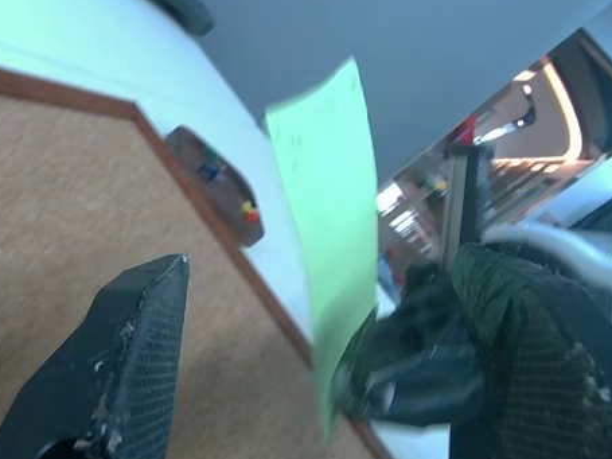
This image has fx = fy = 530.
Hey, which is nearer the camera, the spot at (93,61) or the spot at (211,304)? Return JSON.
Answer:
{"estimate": "spot at (211,304)"}
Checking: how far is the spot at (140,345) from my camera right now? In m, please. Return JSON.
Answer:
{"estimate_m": 0.069}
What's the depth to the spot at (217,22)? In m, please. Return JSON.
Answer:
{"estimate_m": 0.816}
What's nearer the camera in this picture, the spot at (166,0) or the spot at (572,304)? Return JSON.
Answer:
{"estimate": "spot at (572,304)"}
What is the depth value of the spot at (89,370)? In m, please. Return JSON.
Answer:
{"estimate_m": 0.062}
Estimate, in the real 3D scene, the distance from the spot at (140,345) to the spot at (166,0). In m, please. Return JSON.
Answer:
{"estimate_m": 0.710}
